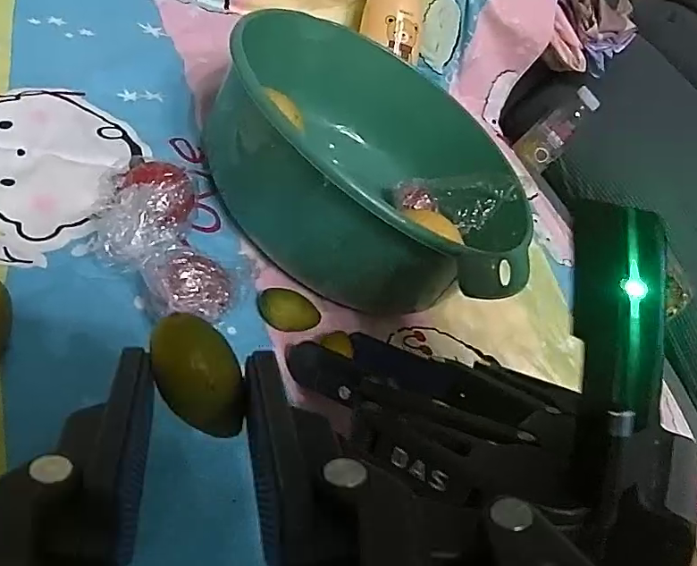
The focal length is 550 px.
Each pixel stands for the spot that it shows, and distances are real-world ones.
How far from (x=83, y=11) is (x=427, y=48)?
1.549 feet

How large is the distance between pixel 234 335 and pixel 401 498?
0.166 meters

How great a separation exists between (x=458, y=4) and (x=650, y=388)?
0.682 meters

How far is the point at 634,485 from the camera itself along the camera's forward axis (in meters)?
0.137

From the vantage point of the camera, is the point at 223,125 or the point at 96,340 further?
the point at 223,125

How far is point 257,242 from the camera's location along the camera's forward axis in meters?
0.272

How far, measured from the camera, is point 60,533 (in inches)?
2.53

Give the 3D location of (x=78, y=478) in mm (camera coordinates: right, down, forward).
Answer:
(-39, 31, 72)

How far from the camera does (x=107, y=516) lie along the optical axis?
2.71 inches

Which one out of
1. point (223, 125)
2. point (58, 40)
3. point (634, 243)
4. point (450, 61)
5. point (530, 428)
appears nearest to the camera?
point (634, 243)

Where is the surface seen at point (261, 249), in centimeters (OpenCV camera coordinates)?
(-4.4, -1.7, 27.2)

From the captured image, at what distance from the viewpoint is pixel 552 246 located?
24.33 inches

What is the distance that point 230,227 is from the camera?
0.278m

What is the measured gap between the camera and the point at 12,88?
238mm

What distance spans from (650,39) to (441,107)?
839 mm

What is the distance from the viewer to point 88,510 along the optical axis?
0.226ft

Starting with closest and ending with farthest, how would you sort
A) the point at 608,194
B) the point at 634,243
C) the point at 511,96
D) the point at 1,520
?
the point at 1,520
the point at 634,243
the point at 608,194
the point at 511,96

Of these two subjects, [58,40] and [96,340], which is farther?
[58,40]

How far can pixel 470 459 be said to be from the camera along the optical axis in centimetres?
15.3

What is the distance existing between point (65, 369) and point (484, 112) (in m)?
0.778

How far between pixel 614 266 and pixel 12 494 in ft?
0.488

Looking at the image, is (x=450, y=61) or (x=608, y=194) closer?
(x=450, y=61)

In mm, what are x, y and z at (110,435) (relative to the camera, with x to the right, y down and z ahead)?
(-39, 27, 84)
